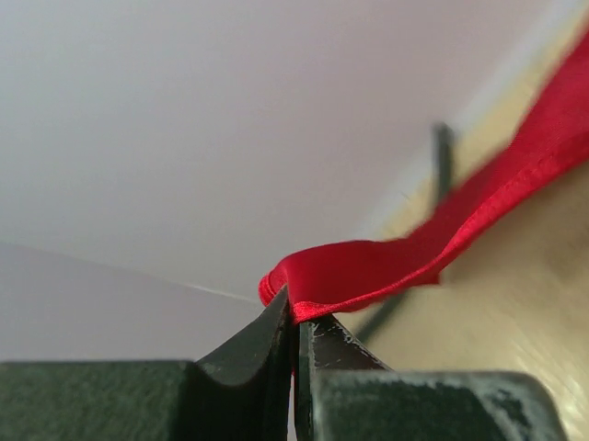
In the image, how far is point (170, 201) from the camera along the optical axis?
53.4 centimetres

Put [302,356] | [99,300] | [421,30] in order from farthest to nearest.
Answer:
1. [99,300]
2. [421,30]
3. [302,356]

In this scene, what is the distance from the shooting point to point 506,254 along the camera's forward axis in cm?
47.5

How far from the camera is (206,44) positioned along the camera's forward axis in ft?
1.41

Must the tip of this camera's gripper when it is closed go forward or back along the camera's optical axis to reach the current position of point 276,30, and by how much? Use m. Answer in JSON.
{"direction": "forward", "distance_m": 0.289}

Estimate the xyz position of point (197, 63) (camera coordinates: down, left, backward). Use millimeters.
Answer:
(-171, 105, -439)

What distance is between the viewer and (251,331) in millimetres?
100

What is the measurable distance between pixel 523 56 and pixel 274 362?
2.007 feet

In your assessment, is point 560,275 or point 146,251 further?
point 146,251

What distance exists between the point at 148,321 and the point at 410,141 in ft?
1.46

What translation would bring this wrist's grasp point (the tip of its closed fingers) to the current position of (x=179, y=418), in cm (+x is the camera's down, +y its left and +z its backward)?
(-1.0, 1.3, 11.4)

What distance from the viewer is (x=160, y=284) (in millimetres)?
603

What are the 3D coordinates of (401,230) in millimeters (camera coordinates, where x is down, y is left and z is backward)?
(15, -171, -618)

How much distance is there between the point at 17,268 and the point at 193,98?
29.1cm

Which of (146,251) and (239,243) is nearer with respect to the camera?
(146,251)

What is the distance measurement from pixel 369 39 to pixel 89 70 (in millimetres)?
309

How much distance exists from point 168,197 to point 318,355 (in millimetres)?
480

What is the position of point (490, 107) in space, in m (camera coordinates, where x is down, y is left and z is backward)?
(-0.167, -0.287, -0.561)

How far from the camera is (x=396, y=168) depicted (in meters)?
0.60

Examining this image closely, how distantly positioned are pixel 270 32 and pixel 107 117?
0.20 metres

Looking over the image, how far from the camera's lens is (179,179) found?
517 millimetres

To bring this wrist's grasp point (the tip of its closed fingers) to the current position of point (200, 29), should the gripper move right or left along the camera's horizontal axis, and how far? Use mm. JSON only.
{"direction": "left", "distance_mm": 101}

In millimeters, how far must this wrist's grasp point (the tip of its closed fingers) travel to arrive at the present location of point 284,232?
472

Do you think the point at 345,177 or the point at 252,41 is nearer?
the point at 252,41

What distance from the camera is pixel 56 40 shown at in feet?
1.30

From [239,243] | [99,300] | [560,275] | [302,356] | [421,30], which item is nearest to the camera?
[302,356]

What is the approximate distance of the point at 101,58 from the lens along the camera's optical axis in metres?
0.41
